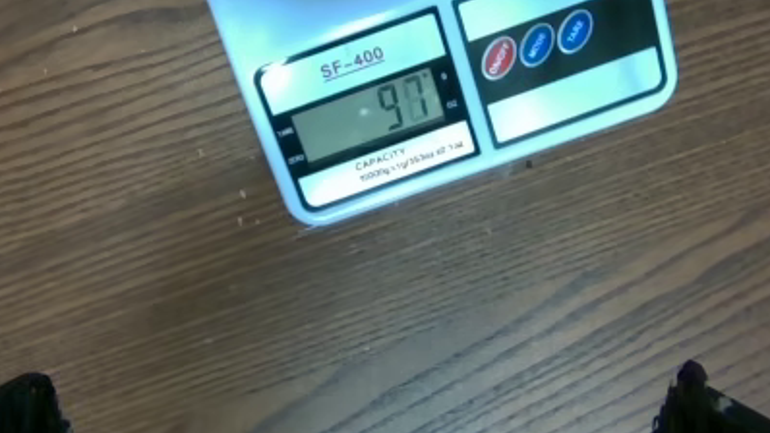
In end-effector terms, how much left/right and up/down until the tool tip points at the scale at pixel (444, 49)? Answer in inches. Answer in a sentence. -> Move the gripper 1.0 inches to the right and 0.8 inches up.
the depth at the scale at pixel (444, 49)? Answer in inches. Tell me briefly. -> Somewhere near 8.7 inches.
